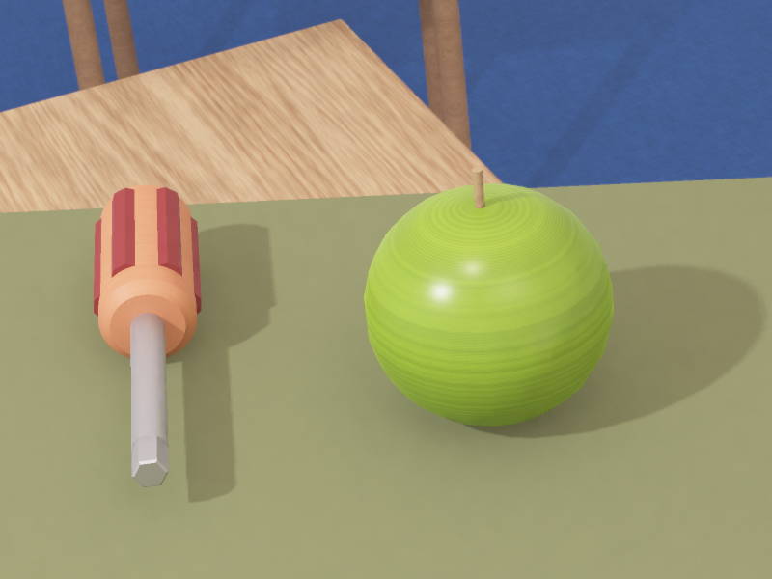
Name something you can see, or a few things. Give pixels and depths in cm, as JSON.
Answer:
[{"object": "screwdriver", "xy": [147, 305], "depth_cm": 60.8}]

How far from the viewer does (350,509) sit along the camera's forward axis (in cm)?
56.1

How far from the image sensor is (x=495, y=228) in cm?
55.6

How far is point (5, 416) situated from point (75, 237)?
0.286ft

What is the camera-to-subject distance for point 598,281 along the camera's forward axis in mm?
563

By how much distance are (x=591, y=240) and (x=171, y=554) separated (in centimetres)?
12.6

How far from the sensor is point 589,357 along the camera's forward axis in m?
0.564

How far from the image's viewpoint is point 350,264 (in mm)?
653

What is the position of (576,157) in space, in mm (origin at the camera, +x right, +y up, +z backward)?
(231, 160, -2853)

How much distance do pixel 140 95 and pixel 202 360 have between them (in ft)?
2.683

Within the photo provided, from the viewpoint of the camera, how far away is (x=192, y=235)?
644mm

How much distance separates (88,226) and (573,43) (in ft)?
8.078

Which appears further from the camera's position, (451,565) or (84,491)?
(84,491)

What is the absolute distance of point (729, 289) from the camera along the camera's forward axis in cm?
62.4

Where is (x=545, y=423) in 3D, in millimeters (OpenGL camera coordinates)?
(40, -33, -582)

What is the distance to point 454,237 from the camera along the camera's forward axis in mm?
556

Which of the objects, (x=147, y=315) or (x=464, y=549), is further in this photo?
(x=147, y=315)

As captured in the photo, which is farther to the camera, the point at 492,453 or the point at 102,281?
the point at 102,281
